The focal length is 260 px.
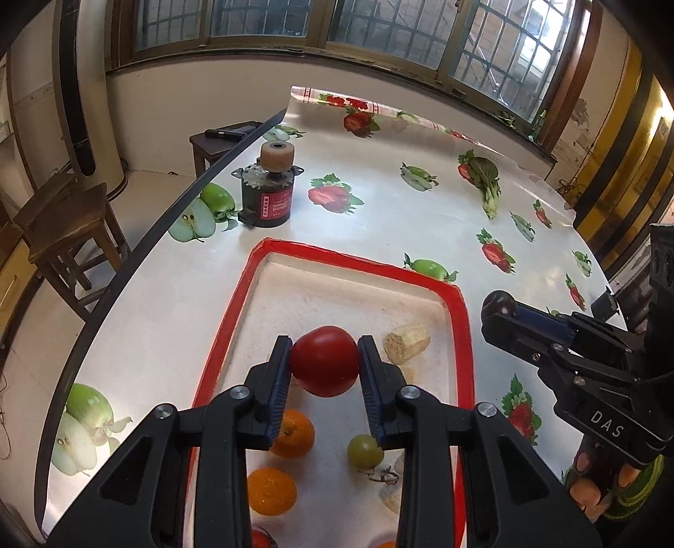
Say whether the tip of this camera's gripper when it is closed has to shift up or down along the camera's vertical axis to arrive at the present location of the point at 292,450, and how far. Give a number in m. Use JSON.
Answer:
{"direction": "down", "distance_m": 0.075}

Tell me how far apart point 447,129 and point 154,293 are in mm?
545

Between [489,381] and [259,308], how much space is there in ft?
0.80

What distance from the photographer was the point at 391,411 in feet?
0.24

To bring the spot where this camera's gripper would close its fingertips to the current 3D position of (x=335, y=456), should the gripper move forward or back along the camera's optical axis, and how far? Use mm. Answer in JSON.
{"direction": "forward", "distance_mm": 26}

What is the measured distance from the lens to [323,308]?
231 mm

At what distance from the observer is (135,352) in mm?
164

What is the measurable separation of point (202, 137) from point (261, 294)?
1085mm

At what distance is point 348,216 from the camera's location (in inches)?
12.63

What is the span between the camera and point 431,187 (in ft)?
1.38

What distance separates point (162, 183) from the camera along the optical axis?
1.45 meters

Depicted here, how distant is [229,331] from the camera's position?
184 mm

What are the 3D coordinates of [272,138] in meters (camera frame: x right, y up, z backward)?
(-0.089, 0.239, -0.398)

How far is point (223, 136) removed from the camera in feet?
3.15

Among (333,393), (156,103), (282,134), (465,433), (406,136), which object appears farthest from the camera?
(156,103)

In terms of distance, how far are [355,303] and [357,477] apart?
0.504 ft

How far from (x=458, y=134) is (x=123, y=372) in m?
0.63

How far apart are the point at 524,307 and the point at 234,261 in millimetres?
250

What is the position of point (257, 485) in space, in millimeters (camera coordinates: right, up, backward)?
(-40, -127, -116)

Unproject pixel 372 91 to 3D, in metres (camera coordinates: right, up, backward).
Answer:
(0.228, 0.864, -0.972)

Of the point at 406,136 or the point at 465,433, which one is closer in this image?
the point at 465,433

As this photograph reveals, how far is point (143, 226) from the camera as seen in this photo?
1208mm

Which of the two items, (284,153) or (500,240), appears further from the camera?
(500,240)

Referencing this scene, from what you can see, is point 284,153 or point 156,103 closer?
point 284,153

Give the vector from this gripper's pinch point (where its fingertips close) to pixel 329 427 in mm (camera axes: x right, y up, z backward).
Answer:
(5, -78, -39)

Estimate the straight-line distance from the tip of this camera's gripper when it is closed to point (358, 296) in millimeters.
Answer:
120

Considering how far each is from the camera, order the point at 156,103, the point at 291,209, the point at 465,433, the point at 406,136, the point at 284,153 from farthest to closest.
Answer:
the point at 156,103, the point at 406,136, the point at 291,209, the point at 284,153, the point at 465,433
